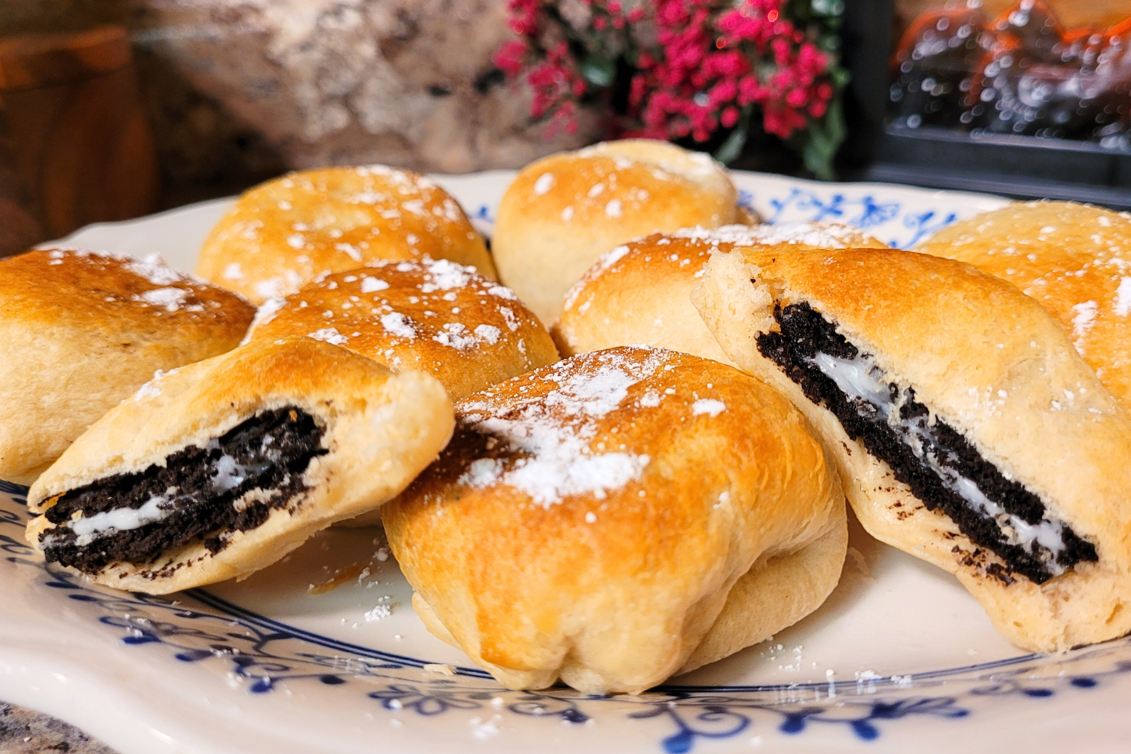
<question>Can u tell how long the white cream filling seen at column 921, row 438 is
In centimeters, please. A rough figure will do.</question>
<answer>4 cm</answer>
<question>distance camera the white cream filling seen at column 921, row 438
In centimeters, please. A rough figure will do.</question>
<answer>15 cm</answer>
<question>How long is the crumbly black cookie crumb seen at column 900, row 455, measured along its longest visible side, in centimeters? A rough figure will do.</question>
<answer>5 cm</answer>
